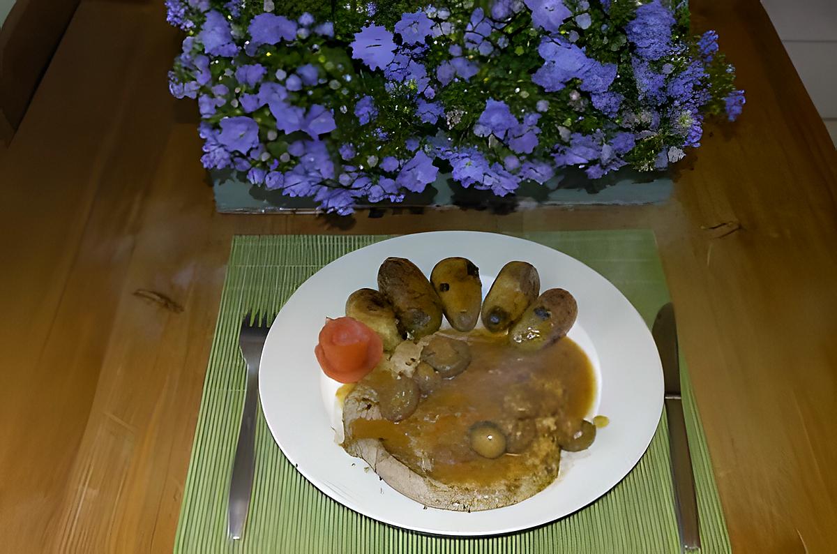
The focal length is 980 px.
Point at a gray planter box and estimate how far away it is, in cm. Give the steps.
Location: (460, 196)
Edges: (216, 199), (671, 189)
Size in pixels = sqrt((671 - 216)^2 + (199 - 189)^2) = 455 px
True size: about 35.7 cm
Distance from the camera = focal length * true size / size in pixels = 980 * 35.7 / 455 = 76.9 cm
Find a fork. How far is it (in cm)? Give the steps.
Location: (248, 423)
Edges: (235, 539), (257, 313)
Size in pixels = sqrt((257 - 235)^2 + (539 - 313)^2) = 227 px
True size: about 15.0 cm
Distance from the camera = focal length * true size / size in pixels = 980 * 15.0 / 227 = 64.8 cm
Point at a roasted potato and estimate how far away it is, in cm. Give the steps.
Location: (410, 297)
Edges: (388, 258), (430, 332)
Size in pixels = sqrt((430 - 388)^2 + (332 - 258)^2) = 85 px
True size: about 5.8 cm
Distance from the camera = focal length * true size / size in pixels = 980 * 5.8 / 85 = 66.9 cm
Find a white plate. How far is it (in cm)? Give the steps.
Location: (594, 331)
Edges: (259, 378), (661, 385)
Size in pixels = sqrt((661 - 259)^2 + (385 - 378)^2) = 402 px
True size: about 26.2 cm
Distance from the camera = focal length * true size / size in pixels = 980 * 26.2 / 402 = 63.9 cm
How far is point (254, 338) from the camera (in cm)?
68.3
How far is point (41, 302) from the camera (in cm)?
71.4
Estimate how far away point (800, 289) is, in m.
0.73
